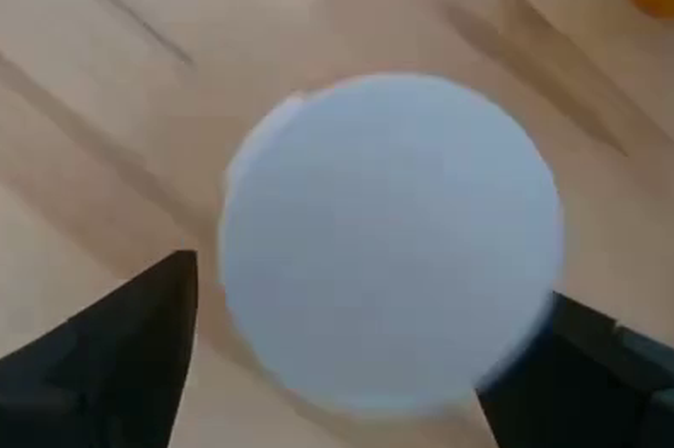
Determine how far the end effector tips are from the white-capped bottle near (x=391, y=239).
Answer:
The white-capped bottle near (x=391, y=239) sits 4.3 cm from the gripper's fingertips.
